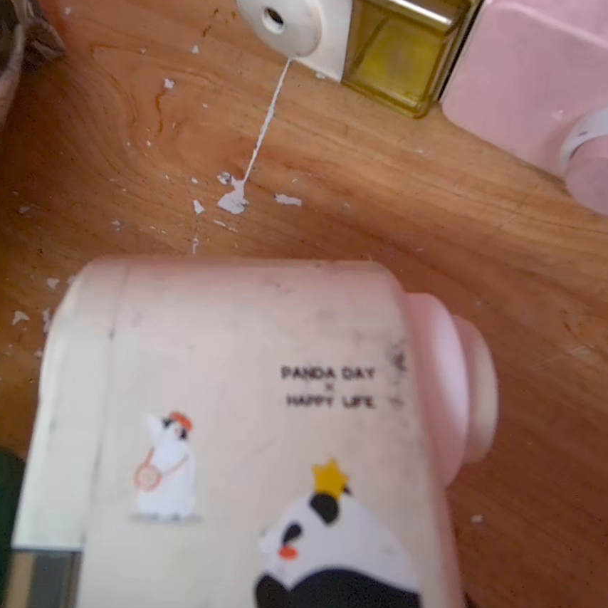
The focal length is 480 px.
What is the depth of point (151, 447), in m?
0.067
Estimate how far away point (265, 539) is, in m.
0.062
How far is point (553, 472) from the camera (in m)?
0.146
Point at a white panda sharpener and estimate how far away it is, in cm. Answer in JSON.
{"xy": [265, 414], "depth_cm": 6.8}
